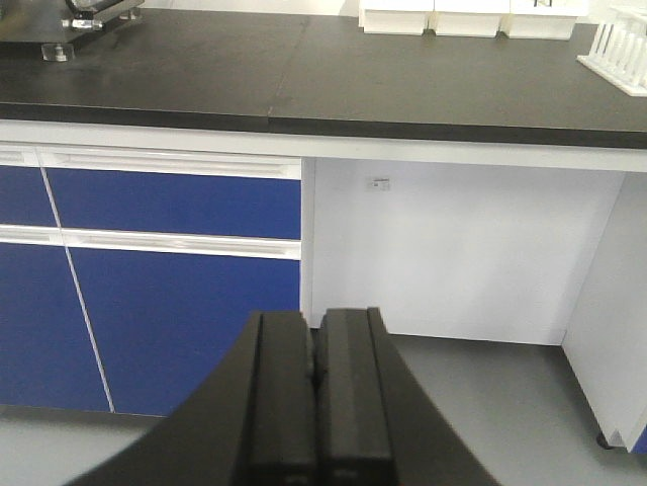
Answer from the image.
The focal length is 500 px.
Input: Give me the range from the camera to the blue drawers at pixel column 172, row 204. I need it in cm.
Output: 78.0 centimeters
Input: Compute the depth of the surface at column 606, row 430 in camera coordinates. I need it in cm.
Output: 102.1 centimeters
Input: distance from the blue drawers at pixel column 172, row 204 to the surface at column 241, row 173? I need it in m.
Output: 0.126 meters
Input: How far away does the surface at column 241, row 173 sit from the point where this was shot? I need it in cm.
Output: 74.5 centimeters
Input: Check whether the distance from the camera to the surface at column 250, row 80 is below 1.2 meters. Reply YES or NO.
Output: YES
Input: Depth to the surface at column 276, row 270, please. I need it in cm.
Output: 83.2 centimeters
